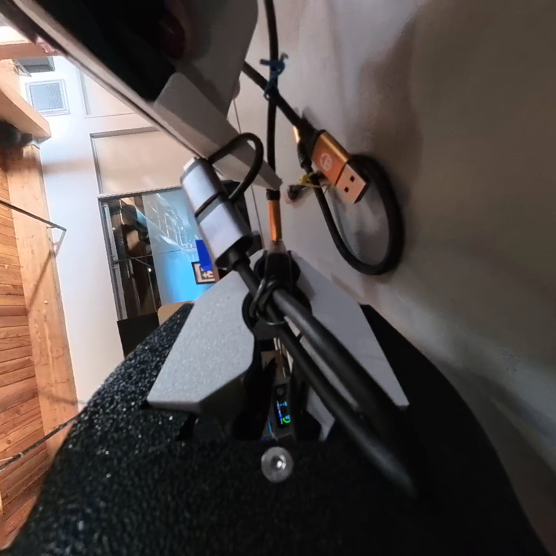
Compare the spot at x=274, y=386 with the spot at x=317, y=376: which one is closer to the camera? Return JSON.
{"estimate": "spot at x=317, y=376"}
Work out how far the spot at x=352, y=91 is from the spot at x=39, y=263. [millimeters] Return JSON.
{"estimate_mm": 4603}
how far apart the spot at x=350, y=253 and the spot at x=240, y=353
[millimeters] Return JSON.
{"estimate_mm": 85}
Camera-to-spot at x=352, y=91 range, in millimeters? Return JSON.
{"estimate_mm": 114}
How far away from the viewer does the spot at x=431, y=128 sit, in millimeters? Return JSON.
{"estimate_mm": 78}
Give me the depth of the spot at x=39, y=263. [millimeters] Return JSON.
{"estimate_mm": 3448}
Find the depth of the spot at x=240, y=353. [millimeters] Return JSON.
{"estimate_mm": 76}
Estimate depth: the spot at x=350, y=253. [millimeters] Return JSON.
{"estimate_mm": 137}
